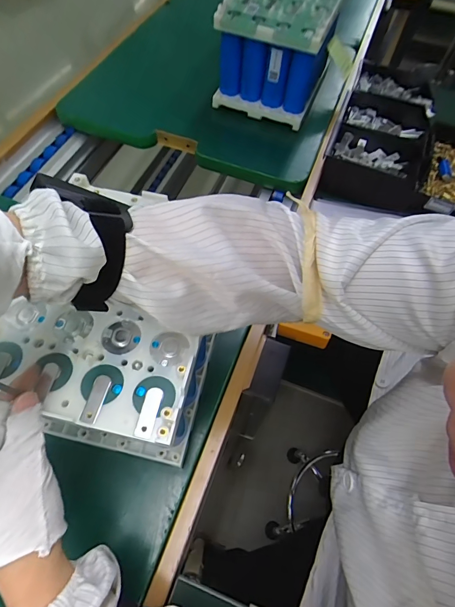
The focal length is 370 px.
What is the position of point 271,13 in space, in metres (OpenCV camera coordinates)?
(0.070, -0.461, 0.584)

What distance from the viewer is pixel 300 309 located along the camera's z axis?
0.985 ft

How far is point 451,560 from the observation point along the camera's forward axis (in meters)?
0.213

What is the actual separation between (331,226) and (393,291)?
0.242ft

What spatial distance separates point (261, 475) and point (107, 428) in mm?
955

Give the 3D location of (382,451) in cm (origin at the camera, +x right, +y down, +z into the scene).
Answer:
(13.6, 12.9, 32.1)

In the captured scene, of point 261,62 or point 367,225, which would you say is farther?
point 261,62

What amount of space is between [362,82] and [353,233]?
60.4 cm

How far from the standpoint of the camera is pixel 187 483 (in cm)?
39.3

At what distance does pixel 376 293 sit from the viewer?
0.914 feet

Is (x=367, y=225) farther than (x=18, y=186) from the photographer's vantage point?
No

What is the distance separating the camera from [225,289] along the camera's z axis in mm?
253

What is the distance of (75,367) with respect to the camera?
29.4cm

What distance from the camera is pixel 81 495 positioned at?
0.387 metres

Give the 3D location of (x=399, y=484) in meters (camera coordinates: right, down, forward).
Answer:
(0.149, 0.157, 0.318)

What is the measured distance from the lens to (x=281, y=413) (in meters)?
1.129

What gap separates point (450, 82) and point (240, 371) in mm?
1972

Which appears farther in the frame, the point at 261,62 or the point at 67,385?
the point at 261,62

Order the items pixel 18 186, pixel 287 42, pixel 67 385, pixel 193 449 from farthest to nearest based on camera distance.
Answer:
pixel 18 186
pixel 287 42
pixel 193 449
pixel 67 385

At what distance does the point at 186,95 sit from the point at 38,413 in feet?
2.619

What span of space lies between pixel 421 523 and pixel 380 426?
84 millimetres

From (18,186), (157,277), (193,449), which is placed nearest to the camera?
(157,277)

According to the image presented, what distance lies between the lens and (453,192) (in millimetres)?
624
